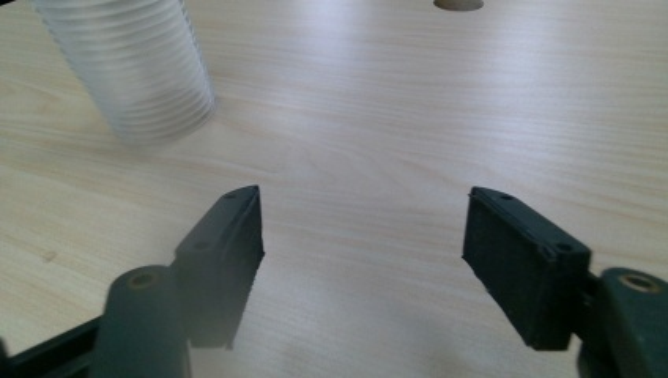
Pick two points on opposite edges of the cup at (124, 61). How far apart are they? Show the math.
Real size ≈ 6.6 cm
Endpoints: (79, 77), (194, 37)
Apparent size = √((194 − 79)² + (77 − 37)²) = 122 px
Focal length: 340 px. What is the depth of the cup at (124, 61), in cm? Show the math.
Depth = focal length × real size / apparent size = 340 × 6.6 / 122 = 18.4 cm
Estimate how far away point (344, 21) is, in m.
0.329
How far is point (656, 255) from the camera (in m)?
0.138
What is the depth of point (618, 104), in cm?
21.0
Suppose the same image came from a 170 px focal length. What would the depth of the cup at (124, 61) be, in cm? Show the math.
Depth = focal length × real size / apparent size = 170 × 6.6 / 122 = 9.2 cm
